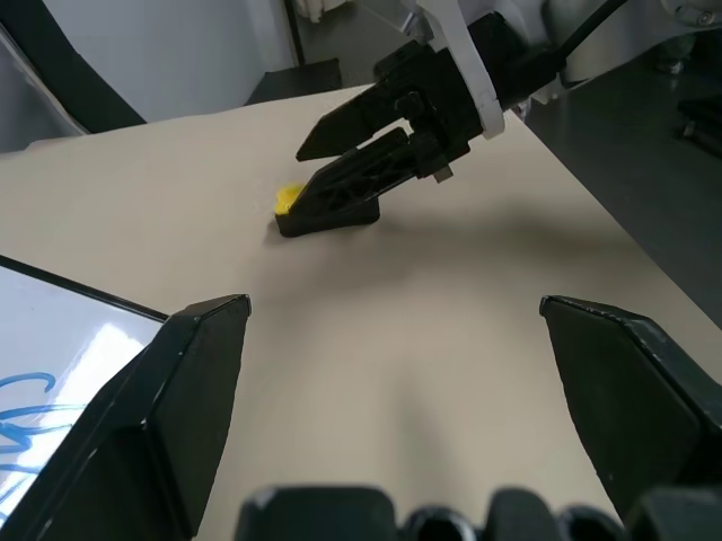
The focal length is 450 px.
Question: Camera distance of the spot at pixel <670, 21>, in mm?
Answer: 188 mm

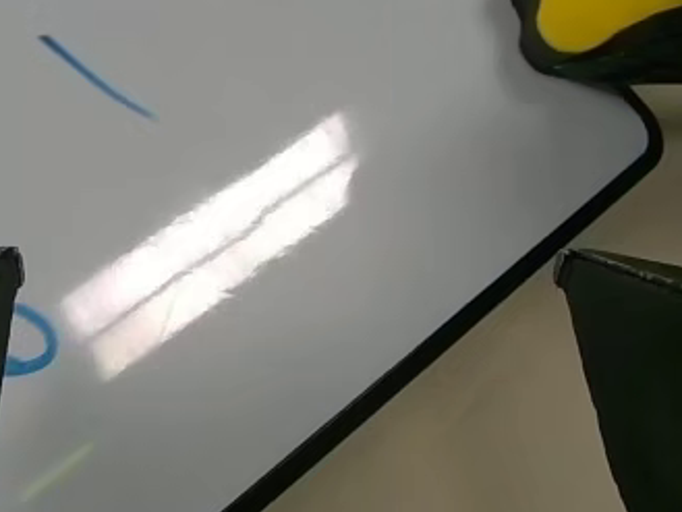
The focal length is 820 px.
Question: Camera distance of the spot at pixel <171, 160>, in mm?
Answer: 177 mm

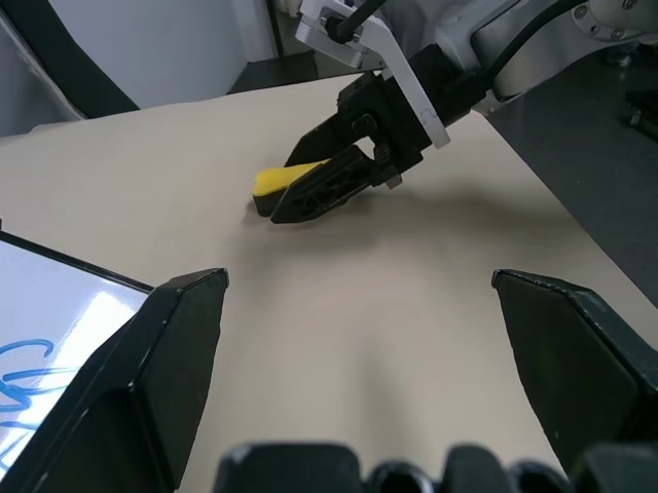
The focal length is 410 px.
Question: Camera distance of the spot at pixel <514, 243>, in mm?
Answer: 256 mm

